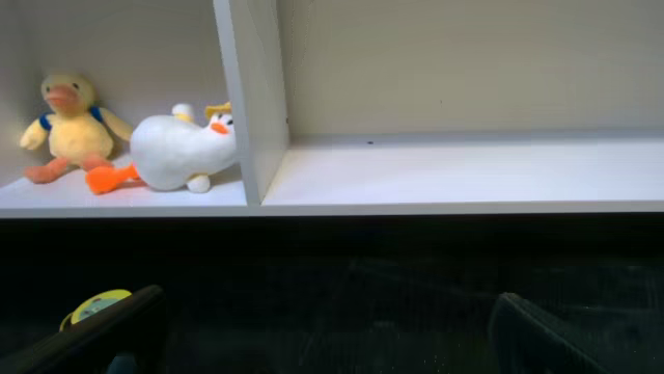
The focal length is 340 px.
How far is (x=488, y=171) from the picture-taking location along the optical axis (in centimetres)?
36.0

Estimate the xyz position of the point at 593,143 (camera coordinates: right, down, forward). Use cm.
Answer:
(32.8, -5.8, 41.9)

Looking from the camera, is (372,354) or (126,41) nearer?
(372,354)

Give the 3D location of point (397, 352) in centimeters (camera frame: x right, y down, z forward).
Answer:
(5.3, 12.8, 26.7)

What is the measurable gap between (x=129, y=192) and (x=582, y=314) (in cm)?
43.6

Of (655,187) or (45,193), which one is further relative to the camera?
(45,193)

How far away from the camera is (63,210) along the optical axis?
32.4cm

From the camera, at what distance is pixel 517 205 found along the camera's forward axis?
303 millimetres

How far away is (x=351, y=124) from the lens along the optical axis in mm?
462

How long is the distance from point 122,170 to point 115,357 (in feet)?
1.088

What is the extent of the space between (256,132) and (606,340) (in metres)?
0.334

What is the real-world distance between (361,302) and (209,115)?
23.2cm

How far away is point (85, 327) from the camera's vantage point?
0.072 m

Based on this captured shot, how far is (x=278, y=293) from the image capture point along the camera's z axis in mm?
331

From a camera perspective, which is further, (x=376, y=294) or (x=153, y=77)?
(x=153, y=77)

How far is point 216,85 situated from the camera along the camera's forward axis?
0.431 metres

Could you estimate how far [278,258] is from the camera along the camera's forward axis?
37.7 cm
